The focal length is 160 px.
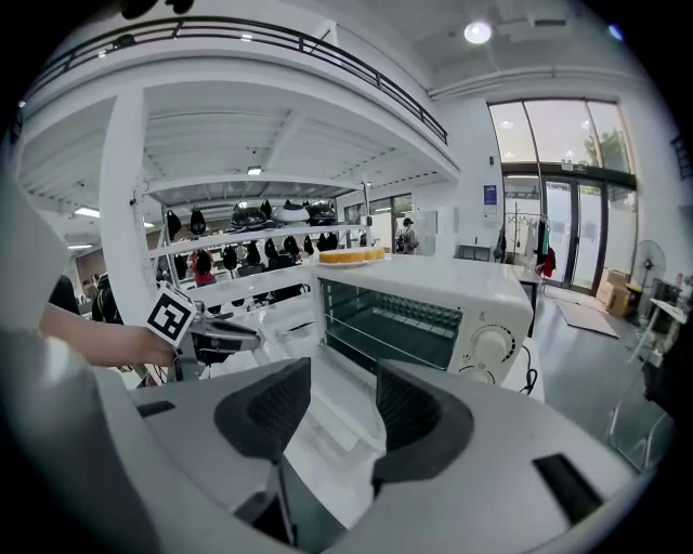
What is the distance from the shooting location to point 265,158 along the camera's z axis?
212.9cm

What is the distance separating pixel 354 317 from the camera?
50.2cm

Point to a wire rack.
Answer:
(395, 319)

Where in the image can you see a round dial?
[493, 345]

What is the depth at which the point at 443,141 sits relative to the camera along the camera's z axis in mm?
2863

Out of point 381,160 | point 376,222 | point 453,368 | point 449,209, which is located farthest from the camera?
point 376,222

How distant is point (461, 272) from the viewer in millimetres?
253

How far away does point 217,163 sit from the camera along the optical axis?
1.930 meters

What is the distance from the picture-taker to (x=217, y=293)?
1112mm

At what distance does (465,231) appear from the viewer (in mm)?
3327

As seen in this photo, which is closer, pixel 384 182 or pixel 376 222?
pixel 384 182

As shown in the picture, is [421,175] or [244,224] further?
[421,175]

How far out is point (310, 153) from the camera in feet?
7.836

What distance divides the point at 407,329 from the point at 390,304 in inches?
4.83

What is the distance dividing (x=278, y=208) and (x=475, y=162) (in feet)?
14.426

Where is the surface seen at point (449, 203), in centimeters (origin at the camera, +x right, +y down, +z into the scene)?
(265.3, -187.6, 343.6)

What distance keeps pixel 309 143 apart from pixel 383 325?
9.375ft

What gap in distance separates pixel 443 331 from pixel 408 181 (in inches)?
195.75

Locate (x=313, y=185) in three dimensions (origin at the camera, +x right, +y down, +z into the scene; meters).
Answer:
(-0.273, -0.852, 1.353)
